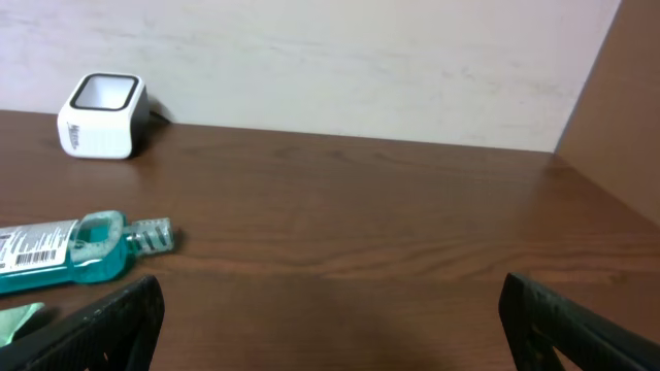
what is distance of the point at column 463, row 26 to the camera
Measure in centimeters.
52 cm from the camera.

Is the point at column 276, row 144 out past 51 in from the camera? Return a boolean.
False

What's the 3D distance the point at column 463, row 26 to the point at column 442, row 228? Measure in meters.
They're about 0.33 m apart.

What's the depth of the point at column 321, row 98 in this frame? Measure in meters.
Roughly 0.57 m from the viewpoint.

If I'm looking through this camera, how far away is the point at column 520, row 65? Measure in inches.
Looks like 22 in.

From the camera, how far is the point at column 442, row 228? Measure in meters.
It's 0.40 m away.

